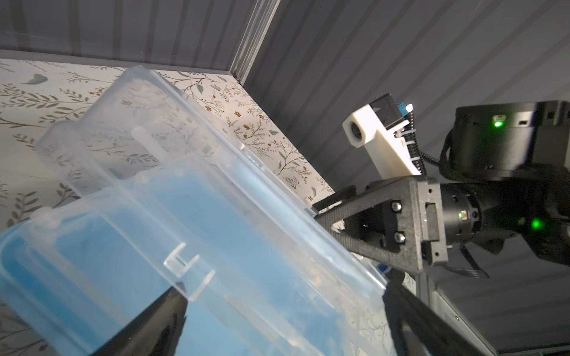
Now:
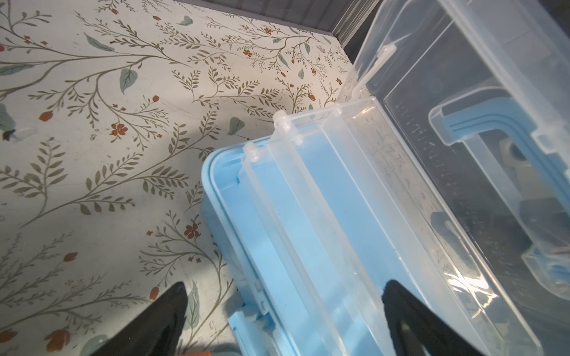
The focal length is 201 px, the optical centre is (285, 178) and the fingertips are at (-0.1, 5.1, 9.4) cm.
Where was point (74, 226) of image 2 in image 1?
out of view
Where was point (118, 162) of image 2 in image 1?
out of view
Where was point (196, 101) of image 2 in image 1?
[54, 163]
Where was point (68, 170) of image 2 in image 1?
out of view
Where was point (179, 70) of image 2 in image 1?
[26, 133]
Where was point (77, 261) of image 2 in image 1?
out of view
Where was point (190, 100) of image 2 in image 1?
[45, 163]
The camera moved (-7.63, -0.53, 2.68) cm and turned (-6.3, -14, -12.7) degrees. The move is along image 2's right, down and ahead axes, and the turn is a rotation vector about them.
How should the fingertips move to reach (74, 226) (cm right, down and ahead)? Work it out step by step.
Match in image 1: out of view, so can't triangulate
Depth: about 15.0 cm
Right of the camera: about -15.8 cm
Down from the camera: about 3.4 cm
Offset = (right, down, depth) - fingertips = (-15.8, 3.4, 15.0) - (-0.1, 5.1, 9.4) = (-15.7, -1.7, 5.6) cm
Between the fingers? no
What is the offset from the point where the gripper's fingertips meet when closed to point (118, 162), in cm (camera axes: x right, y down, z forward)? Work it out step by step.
Match in image 1: out of view, so can't triangulate
Depth: about 18.0 cm
Right of the camera = (x - centre x) * depth / focal length = (118 - 285) * 18.0 / 201 = -15.0 cm
Down from the camera = (y - centre y) * depth / focal length = (162 - 178) * 18.0 / 201 = -1.4 cm
Offset = (right, down, depth) - fingertips = (-15.0, -1.4, 18.0) - (-0.1, 5.1, 9.4) = (-14.9, -6.5, 8.6) cm
Between the fingers? no
